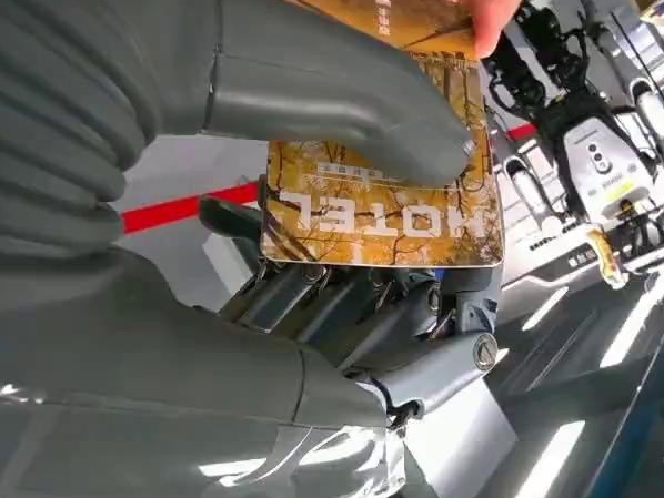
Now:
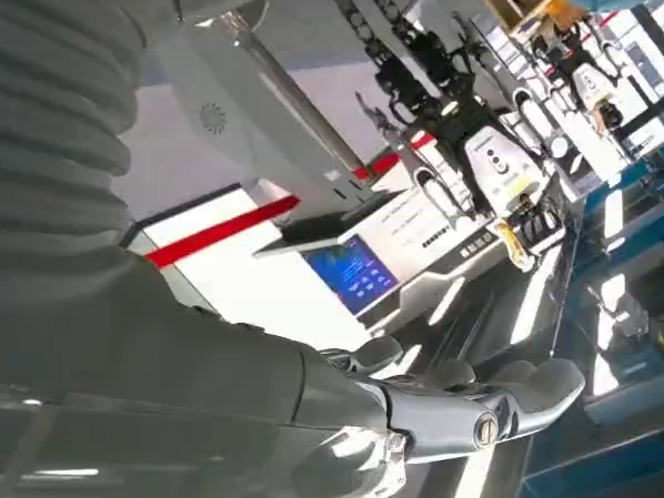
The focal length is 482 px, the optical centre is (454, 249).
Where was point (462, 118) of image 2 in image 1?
[566, 106]
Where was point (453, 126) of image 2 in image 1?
[554, 115]
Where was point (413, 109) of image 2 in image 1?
[514, 92]
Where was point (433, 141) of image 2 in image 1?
[533, 130]
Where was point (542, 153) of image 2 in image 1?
[656, 156]
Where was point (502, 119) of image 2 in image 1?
[615, 112]
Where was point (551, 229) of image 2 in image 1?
[653, 245]
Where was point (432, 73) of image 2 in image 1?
[541, 54]
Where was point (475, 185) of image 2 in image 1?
[570, 183]
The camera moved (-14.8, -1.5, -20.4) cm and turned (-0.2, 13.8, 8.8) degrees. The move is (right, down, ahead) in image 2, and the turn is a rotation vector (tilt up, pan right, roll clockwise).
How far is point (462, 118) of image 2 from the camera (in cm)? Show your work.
In image 1: (566, 106)
Lens distortion: small
Without the rotation = (566, 106) rotated by (0.2, -13.8, -8.8) degrees = (426, 101)
Shift in x = 426 - 462 = -36 px
Pixels from centre = 426 - 454 = -28 px
Depth = (focal length * move right - pixels from centre * move ahead) / shift = (482 * (-14.8) - (-28) * (-20.4)) / (-36) = (-7133.6 - 571.2) / (-36) = -7704.8 / (-36) = 214.0 cm
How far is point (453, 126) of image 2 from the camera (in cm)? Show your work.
In image 1: (554, 115)
Lens distortion: small
Without the rotation = (554, 115) rotated by (0.2, -13.8, -8.8) degrees = (416, 111)
Shift in x = 416 - 453 = -37 px
Pixels from centre = 416 - 454 = -38 px
Depth = (focal length * move right - pixels from centre * move ahead) / shift = (482 * (-14.8) - (-38) * (-20.4)) / (-37) = (-7133.6 - 775.2) / (-37) = -7908.8 / (-37) = 213.8 cm
